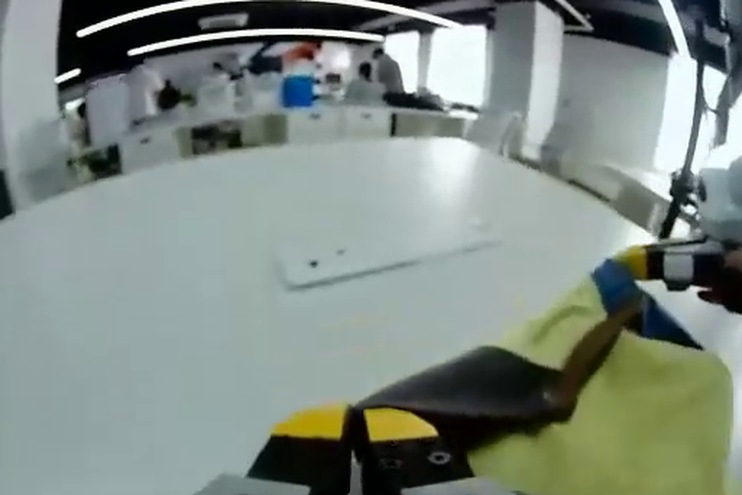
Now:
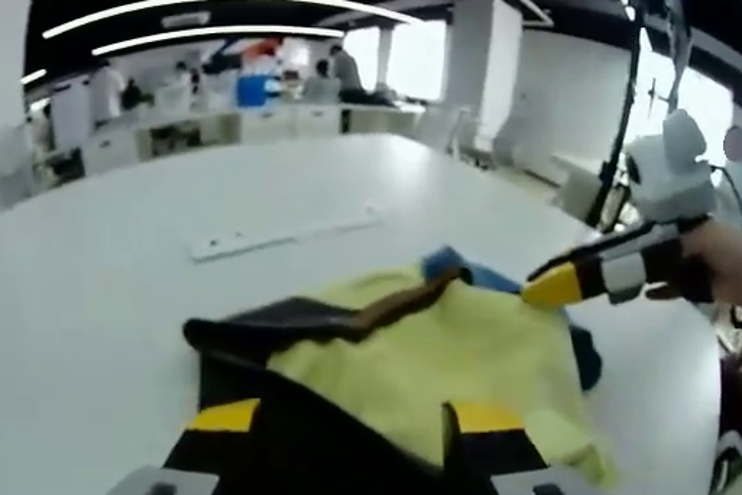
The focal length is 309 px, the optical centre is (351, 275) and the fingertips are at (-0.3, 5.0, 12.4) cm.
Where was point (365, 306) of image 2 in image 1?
[562, 363]
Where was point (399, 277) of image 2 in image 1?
[576, 311]
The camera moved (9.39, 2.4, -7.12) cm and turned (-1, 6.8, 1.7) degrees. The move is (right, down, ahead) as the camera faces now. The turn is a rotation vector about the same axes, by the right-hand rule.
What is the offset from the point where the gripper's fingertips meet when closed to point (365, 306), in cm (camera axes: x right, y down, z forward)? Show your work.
Same point in image 1: (562, 363)
Lens distortion: too large to triangulate
Estimated depth ≈ 26.1 cm
Right of the camera = (x - centre x) * depth / focal length = (365 - 351) * 26.1 / 309 = 1.2 cm
Down from the camera = (y - centre y) * depth / focal length = (306 - 275) * 26.1 / 309 = 2.6 cm
From the fingertips = (right, down, depth) - fingertips = (1.2, 2.6, 26.1) - (-0.3, 5.0, 12.4) = (1.5, -2.4, 13.7) cm
Between the fingers? no
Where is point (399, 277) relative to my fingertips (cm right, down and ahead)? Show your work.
Same point in image 1: (576, 311)
Lens distortion: too large to triangulate
Estimated depth ≈ 30.0 cm
Right of the camera = (x - centre x) * depth / focal length = (399 - 351) * 30.0 / 309 = 4.7 cm
Down from the camera = (y - centre y) * depth / focal length = (277 - 275) * 30.0 / 309 = 0.2 cm
From the fingertips = (right, down, depth) - fingertips = (4.7, 0.2, 30.0) - (-0.3, 5.0, 12.4) = (5.0, -4.8, 17.6) cm
Between the fingers? no
